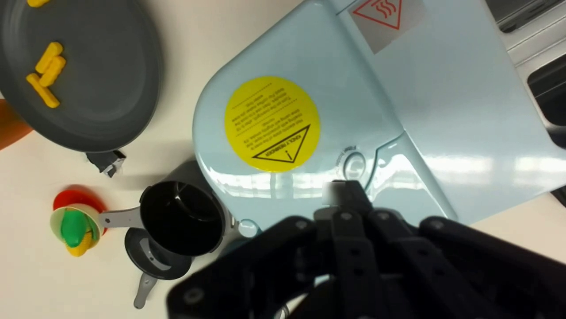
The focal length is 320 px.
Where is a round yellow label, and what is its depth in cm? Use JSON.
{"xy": [272, 121], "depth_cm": 21.0}
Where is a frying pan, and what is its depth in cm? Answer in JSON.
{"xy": [105, 89], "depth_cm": 44.9}
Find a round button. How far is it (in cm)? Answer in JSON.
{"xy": [354, 164], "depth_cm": 21.1}
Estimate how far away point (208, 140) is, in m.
0.225
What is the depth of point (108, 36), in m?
0.422
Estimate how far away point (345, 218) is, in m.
0.126
